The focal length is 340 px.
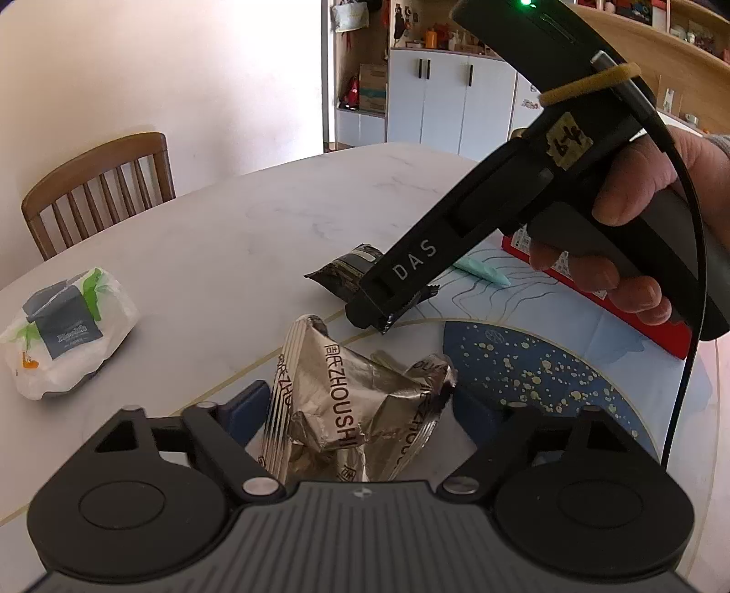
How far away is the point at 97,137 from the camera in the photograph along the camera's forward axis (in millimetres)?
633

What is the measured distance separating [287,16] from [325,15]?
1.910 m

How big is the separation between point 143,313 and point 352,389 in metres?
0.194

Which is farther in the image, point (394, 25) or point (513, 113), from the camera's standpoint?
point (394, 25)

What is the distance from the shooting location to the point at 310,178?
1.338 ft

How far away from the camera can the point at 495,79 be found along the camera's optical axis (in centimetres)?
156.2

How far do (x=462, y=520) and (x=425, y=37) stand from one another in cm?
268.0

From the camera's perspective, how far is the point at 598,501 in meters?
0.044

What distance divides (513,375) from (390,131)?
8.316ft

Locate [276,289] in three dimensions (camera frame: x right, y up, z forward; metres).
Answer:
(-0.061, 0.008, 0.241)

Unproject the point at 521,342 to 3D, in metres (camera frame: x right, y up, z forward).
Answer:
(0.105, -0.028, 0.204)

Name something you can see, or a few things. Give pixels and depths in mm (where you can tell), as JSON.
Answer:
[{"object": "red box", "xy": [636, 325]}, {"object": "blue patterned mat", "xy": [524, 365], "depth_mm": 191}, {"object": "crumpled silver snack wrapper", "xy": [356, 410], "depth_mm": 112}, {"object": "black packet", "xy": [346, 271], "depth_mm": 218}]

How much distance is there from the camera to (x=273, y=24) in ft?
2.572

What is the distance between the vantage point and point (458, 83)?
174.5 cm

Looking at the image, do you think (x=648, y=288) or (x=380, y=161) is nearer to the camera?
(x=648, y=288)

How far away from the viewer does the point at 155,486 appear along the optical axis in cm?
5.2

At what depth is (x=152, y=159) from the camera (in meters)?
0.748

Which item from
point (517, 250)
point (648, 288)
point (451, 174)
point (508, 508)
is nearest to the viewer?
point (508, 508)
